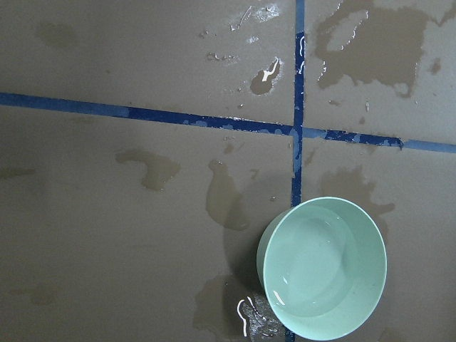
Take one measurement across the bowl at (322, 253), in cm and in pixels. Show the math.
Actual size ≈ 11.4 cm
Edges: (265, 292), (383, 244)
Size in the image = √((383 - 265)² + (292 - 244)²) = 127 px
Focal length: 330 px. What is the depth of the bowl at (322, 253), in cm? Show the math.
Distance from the camera = focal length · actual size / size in the image = 330 · 11.4 / 127 = 29.6 cm
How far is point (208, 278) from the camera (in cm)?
29.5
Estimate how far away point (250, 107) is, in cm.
31.4
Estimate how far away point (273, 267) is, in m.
0.304
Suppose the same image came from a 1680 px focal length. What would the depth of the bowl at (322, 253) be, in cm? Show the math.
Distance from the camera = focal length · actual size / size in the image = 1680 · 11.4 / 127 = 150.8 cm
